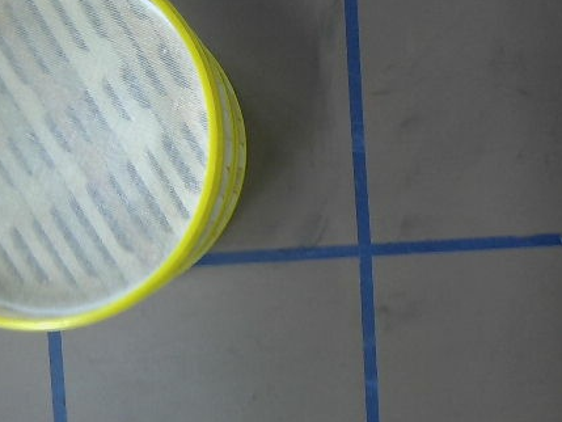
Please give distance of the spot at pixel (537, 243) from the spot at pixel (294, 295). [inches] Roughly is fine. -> 8
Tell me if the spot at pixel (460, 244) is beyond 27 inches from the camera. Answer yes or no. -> no
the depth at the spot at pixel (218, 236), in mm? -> 426
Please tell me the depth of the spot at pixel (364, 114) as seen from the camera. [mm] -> 461
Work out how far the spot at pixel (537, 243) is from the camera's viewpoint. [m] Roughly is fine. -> 0.46
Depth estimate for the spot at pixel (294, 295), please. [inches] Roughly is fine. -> 19
